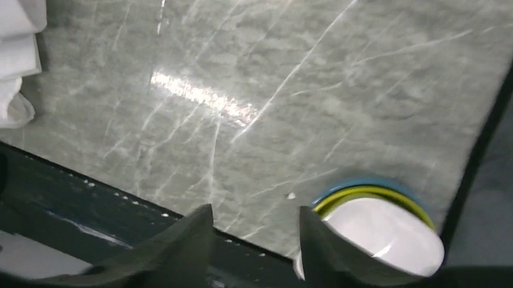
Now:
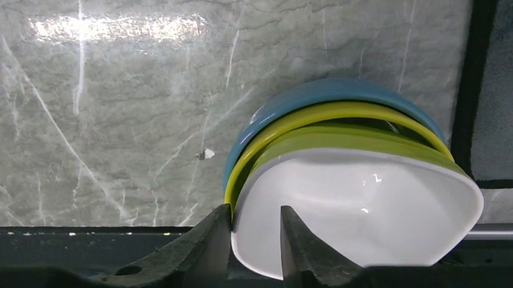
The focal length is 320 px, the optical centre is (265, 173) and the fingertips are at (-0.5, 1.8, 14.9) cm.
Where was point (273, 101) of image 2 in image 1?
[345, 179]
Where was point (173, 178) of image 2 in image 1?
[259, 203]
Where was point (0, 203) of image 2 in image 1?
[139, 175]
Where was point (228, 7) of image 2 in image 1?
[344, 125]
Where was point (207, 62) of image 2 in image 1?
[319, 146]
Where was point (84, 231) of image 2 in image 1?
[175, 216]
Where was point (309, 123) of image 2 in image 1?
[371, 192]
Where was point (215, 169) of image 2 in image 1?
[289, 207]
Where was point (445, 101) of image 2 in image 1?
[439, 217]
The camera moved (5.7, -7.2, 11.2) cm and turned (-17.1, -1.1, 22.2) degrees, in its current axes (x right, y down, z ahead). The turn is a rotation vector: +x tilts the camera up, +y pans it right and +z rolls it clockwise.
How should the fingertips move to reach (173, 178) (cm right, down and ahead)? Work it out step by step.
In image 1: (259, 203)
Lens distortion: small
Corrected for the turn = (259, 203) rotated by (17.1, 1.1, -22.2) degrees = (258, 108)
Shift in x = 258 − 173 = 85 px
Pixels from centre = 258 − 265 = -7 px
Depth = (focal length × move right − pixels from centre × move ahead) / shift = (320 × 5.7 − (-7) × 11.2) / 85 = (1824 − (-78.4)) / 85 = 1902.4 / 85 = 22.4 cm
Right of the camera = (x − centre x) × depth / focal length = (173 − 265) × 22.4 / 320 = -6.4 cm
Down from the camera = (y − centre y) × depth / focal length = (178 − 173) × 22.4 / 320 = 0.3 cm
From the fingertips = (right, down, depth) − fingertips = (-6.4, 0.3, 22.4) − (-0.5, 1.8, 14.9) = (-5.9, -1.5, 7.5) cm
Between the fingers? no
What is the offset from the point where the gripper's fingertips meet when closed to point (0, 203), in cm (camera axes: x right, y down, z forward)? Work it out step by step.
In image 1: (139, 175)
Lens distortion: small
Corrected for the turn = (139, 175) rotated by (17.1, 1.1, -22.2) degrees = (135, 128)
Shift in x = 135 − 0 = 135 px
Pixels from centre = 135 − 265 = -130 px
Depth = (focal length × move right − pixels from centre × move ahead) / shift = (320 × 5.7 − (-130) × 11.2) / 135 = (1824 − (-1456)) / 135 = 3280 / 135 = 24.3 cm
Right of the camera ≈ -20.5 cm
Down from the camera ≈ 2.3 cm
From the fingertips = (right, down, depth) − fingertips = (-20.5, 2.3, 24.3) − (-0.5, 1.8, 14.9) = (-20.0, 0.5, 9.4) cm
Between the fingers? no
